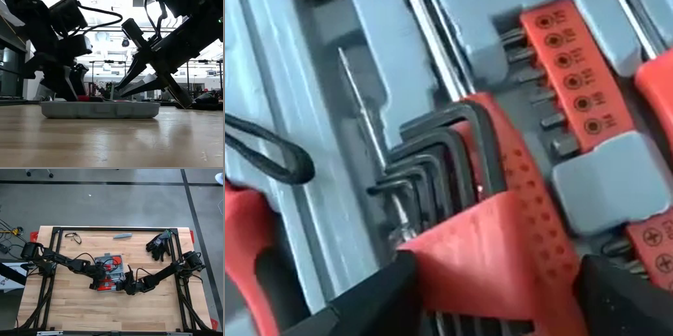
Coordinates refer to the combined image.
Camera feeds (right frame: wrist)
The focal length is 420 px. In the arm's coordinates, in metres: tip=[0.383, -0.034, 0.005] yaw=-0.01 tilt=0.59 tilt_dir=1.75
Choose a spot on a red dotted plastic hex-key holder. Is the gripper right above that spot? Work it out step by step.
Red dotted plastic hex-key holder: pixel (496, 256)
Going straight down, the gripper lands at: (507, 274)
Gap right in the image: about -0.002 m
Gap up in the image: about 0.003 m
Image right, in the arm's axes = (cos(yaw), sin(yaw)) = (cos(-0.01), sin(-0.01)) = (1.000, -0.010)
Image up, in the arm's axes = (-sin(yaw), cos(yaw)) = (0.010, 1.000)
Move = gap right * image right + gap up * image up = -0.002 * (1.000, -0.010) + 0.003 * (0.010, 1.000) = (-0.002, 0.003) m
Goal = tip + move = (0.383, -0.034) + (-0.002, 0.003) = (0.381, -0.031) m
Length of the move = sqrt((-0.002)^2 + 0.003^2) = 0.004 m
Lined up (within 0.02 m)? 0.004 < 0.02, so yes
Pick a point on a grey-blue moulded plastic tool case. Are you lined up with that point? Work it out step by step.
Grey-blue moulded plastic tool case: pixel (327, 174)
Going straight down, the gripper lands at: (507, 274)
Gap right in the image: about -0.050 m
Gap up in the image: about 0.027 m
Image right, in the arm's axes = (cos(yaw), sin(yaw)) = (cos(-0.01), sin(-0.01)) = (1.000, -0.010)
Image up, in the arm's axes = (-sin(yaw), cos(yaw)) = (0.010, 1.000)
Move = gap right * image right + gap up * image up = -0.050 * (1.000, -0.010) + 0.027 * (0.010, 1.000) = (-0.050, 0.028) m
Goal = tip + move = (0.383, -0.034) + (-0.050, 0.028) = (0.333, -0.006) m
Length of the move = sqrt((-0.050)^2 + 0.028^2) = 0.057 m
Lined up (within 0.02 m)? 0.057 >= 0.02, so no
